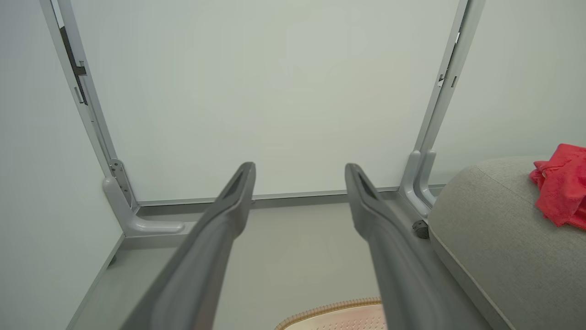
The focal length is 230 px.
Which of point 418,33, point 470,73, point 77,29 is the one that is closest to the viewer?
point 77,29

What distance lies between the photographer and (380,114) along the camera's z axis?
2.330 feet

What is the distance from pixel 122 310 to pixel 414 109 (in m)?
0.976

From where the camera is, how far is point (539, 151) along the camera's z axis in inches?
35.73

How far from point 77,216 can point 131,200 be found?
0.857 feet

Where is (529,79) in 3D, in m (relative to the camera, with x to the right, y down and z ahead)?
(0.820, -0.271, 0.737)

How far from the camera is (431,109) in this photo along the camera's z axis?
73.7 cm

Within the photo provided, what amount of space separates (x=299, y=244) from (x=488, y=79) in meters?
0.816

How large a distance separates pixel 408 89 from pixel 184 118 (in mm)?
664

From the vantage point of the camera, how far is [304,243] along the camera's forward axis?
0.704 metres

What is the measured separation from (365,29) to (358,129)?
0.928ft

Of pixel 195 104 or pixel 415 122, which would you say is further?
pixel 415 122

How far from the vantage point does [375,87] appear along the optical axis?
2.185 feet

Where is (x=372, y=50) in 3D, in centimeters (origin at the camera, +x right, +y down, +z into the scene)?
(21.8, -29.6, 61.3)

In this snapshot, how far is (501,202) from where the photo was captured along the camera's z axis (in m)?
0.456

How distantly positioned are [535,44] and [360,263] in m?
0.896

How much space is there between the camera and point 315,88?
637 mm

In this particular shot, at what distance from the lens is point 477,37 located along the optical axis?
644 millimetres

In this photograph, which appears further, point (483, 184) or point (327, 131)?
point (327, 131)

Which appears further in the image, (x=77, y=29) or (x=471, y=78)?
(x=471, y=78)

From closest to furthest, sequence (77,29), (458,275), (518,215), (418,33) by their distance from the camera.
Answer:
(518,215) < (77,29) < (458,275) < (418,33)

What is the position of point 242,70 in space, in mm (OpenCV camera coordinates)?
(-130, -227, 582)

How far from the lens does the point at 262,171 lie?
0.734 meters
